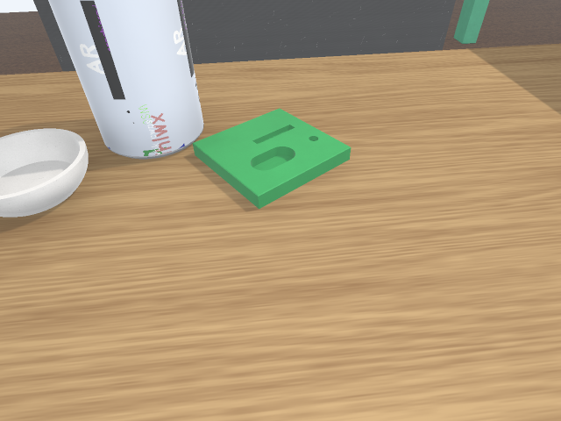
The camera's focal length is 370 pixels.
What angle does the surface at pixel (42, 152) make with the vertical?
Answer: 32 degrees
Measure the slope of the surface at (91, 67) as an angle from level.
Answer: 90 degrees
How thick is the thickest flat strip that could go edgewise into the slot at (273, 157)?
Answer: 2 cm
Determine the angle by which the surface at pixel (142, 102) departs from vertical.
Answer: 0 degrees
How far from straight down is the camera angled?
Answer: 48 degrees
